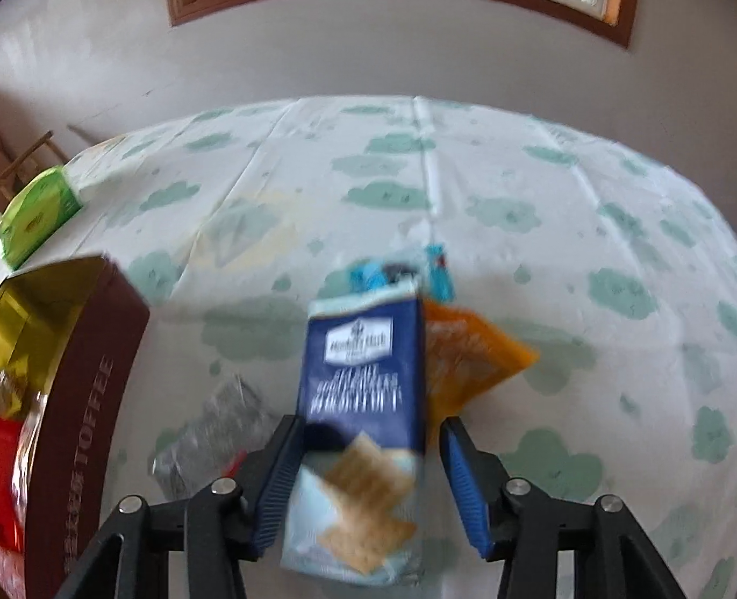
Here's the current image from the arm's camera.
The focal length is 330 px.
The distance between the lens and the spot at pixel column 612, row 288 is 19.1 cm.
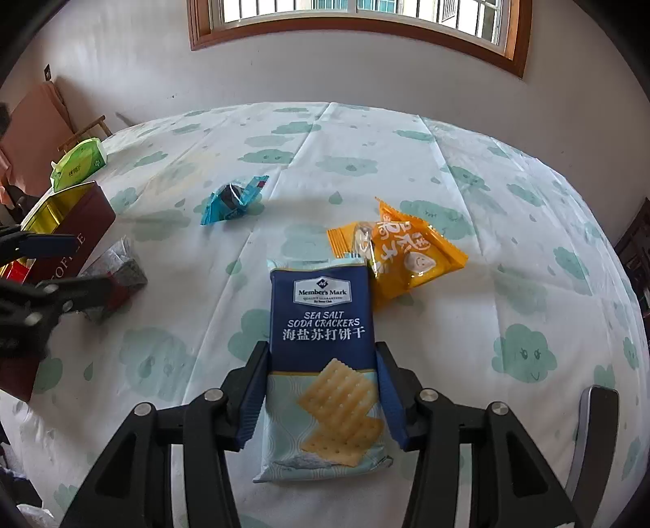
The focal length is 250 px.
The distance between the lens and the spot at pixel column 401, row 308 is 14.2 cm.
